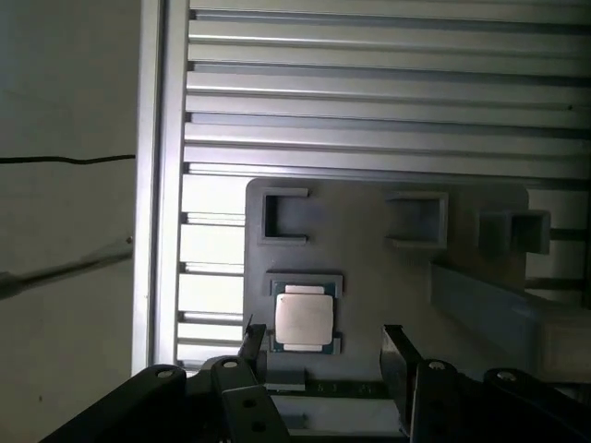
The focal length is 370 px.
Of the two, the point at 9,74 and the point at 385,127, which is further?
the point at 9,74

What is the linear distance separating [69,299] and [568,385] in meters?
1.26

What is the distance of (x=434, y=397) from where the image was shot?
94 millimetres

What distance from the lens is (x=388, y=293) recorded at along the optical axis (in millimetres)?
282

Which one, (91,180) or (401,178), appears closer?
(401,178)

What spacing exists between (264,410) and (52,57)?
54.83 inches

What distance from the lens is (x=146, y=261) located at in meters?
0.29

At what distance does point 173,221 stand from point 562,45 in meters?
0.33

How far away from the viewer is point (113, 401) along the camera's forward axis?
0.295 feet

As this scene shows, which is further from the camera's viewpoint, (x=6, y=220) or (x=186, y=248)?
(x=6, y=220)

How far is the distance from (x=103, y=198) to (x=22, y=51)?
0.52 m

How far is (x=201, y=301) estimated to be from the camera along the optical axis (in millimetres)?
291

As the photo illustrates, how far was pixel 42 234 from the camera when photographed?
1130 mm

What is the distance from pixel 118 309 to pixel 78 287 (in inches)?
5.73

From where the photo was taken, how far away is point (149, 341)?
0.955 feet

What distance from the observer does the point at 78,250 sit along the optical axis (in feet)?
3.70

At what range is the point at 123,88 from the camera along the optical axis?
111.4 centimetres

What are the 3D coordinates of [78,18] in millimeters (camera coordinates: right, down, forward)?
(-671, -637, 1110)

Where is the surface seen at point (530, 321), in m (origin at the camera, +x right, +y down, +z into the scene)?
(0.095, 0.039, 0.147)

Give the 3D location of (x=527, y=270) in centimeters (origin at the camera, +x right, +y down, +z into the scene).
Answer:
(18.3, 3.6, 28.6)

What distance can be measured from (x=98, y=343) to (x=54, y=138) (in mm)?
654
